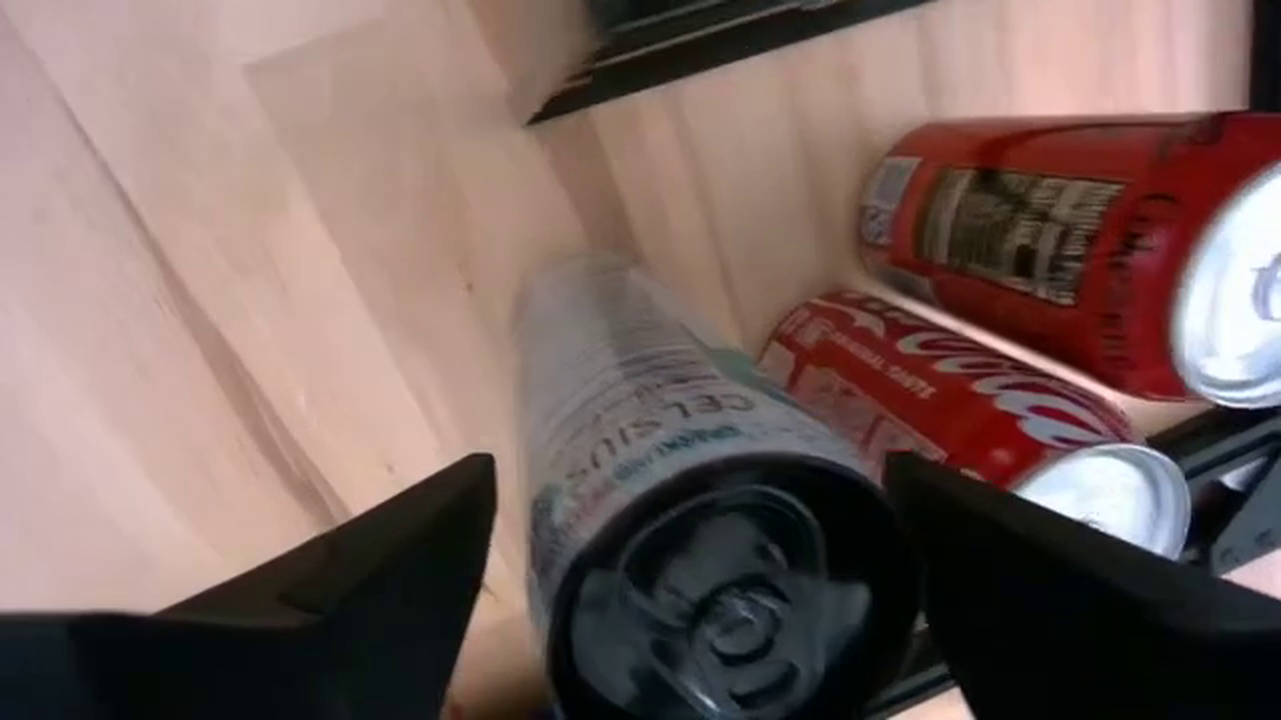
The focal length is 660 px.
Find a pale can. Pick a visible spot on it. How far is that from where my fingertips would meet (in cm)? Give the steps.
Where the fingertips would meet: pixel (701, 475), depth ≈ 10.9 cm
Pale can: pixel (681, 499), depth ≈ 8.4 cm
Forward = object depth − fingertip depth = 8.4 − 10.9 = -2.5 cm
Right of the fingertips ≈ -0.5 cm
Down from the fingertips ≈ -0.1 cm
Straight-line distance = √(forward² + right² + down²) = √((-2.5)² + (-0.5)² + (-0.1)²) = 2.6 cm
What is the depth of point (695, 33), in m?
0.207
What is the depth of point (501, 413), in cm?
23.7
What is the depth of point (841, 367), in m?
0.197
